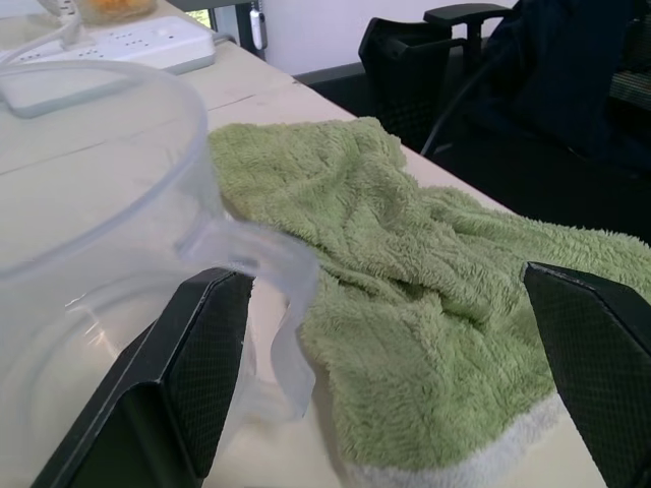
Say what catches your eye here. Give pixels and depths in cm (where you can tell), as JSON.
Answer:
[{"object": "green terry towel", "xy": [406, 264], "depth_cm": 16.1}, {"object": "clear plastic measuring jug", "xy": [92, 204]}]

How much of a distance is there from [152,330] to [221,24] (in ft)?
2.86

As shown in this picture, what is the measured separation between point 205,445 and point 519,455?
0.11 m

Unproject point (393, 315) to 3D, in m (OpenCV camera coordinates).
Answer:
(0.026, 0.026, 0.146)

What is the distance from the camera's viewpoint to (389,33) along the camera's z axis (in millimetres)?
768

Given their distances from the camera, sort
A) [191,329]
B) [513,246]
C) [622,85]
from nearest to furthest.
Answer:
1. [191,329]
2. [513,246]
3. [622,85]

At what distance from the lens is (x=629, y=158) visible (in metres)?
0.74

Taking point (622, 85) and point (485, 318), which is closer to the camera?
point (485, 318)

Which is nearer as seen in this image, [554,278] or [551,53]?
[554,278]

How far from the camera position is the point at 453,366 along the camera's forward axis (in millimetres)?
140

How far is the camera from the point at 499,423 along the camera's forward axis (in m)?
0.13

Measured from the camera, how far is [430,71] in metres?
0.83

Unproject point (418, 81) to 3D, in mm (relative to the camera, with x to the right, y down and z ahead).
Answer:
(204, -337, 831)

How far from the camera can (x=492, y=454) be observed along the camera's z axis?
0.427 feet

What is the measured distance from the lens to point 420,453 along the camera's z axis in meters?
0.12

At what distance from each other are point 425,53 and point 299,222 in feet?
2.44

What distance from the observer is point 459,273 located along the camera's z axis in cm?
16.1

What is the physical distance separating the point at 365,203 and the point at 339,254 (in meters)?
0.04
